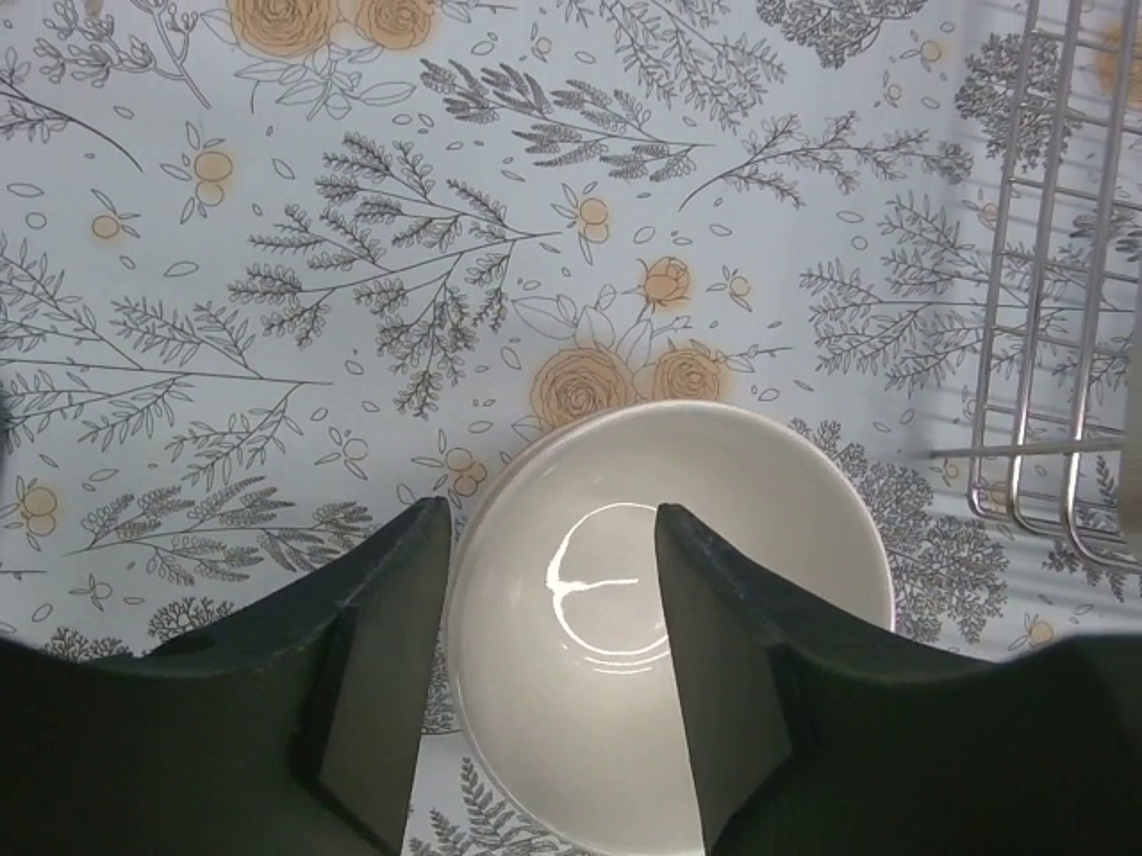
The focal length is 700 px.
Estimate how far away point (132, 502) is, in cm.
23.9
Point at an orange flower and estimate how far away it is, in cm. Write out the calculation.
Location: (279, 27)
Edges: (234, 28), (329, 28)
Size in pixels = 329 - 234 = 95 px
Actual size: about 3.4 cm
Depth = focal length * actual size / size in pixels = 700 * 3.4 / 95 = 25.1 cm
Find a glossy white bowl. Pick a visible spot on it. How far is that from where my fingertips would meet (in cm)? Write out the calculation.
Where the fingertips would meet: pixel (550, 519), depth: about 14.9 cm
Glossy white bowl: pixel (564, 691), depth: about 22.7 cm
Forward = object depth - fingertip depth = 22.7 - 14.9 = 7.8 cm
Right of the fingertips: about 0.4 cm
Down from the fingertips: about 6.5 cm
Total distance = sqrt(forward^2 + right^2 + down^2) = sqrt(7.8^2 + 0.4^2 + 6.5^2) = 10.2 cm
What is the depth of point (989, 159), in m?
0.29
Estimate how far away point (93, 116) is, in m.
0.24
